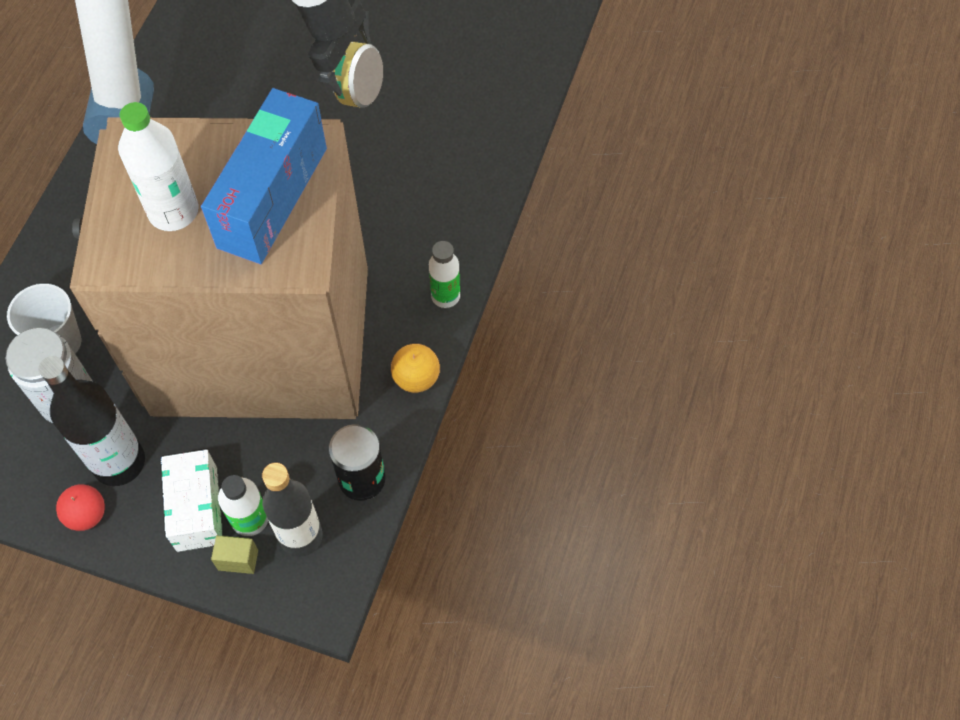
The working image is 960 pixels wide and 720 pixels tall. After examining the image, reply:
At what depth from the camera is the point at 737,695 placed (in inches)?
88.37

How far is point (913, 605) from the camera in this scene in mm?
2317

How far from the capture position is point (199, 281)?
1462 mm

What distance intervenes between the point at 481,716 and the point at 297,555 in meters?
0.71

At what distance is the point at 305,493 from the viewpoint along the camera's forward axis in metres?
1.57

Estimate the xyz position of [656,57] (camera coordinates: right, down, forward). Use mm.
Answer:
(414, -709, 2902)

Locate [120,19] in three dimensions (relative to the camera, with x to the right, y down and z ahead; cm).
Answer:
(-46.1, -43.6, 158.6)

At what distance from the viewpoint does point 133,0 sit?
2.99m

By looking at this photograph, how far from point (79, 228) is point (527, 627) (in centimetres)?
116.0

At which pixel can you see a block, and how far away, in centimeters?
(234, 554), 163.6 centimeters

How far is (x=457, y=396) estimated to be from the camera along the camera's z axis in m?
2.51

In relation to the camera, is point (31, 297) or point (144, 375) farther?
point (31, 297)

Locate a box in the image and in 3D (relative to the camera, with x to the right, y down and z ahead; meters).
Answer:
[265, 176], at (-0.246, -0.210, 1.418)

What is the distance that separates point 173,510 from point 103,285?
0.35 m

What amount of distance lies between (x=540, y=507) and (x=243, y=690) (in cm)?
65.0

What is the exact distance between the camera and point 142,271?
1469 mm

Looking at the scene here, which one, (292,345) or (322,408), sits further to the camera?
(322,408)

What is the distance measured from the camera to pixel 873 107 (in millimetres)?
2833

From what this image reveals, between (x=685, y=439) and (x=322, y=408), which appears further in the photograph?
(x=685, y=439)
